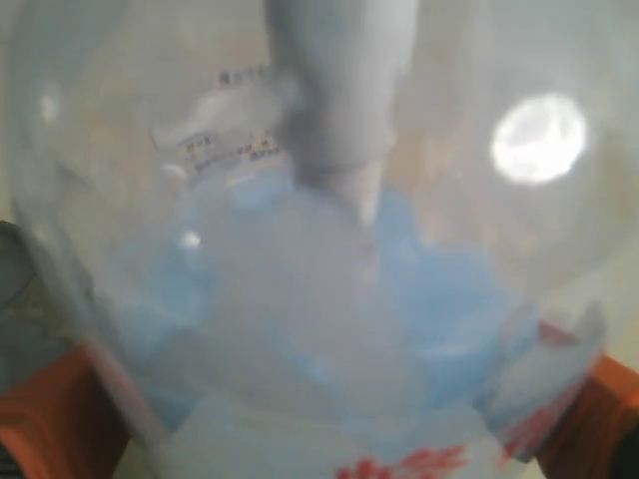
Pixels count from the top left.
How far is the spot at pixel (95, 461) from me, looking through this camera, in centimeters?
8 cm, roughly.
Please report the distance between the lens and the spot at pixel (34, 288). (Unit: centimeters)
The depth is 25 cm.
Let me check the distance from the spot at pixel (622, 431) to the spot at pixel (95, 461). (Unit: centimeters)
About 8 cm.
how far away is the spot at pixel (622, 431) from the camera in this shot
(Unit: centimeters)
7 cm.
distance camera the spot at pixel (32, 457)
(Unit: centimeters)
The depth is 7 cm.
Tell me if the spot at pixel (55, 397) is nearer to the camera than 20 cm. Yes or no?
Yes
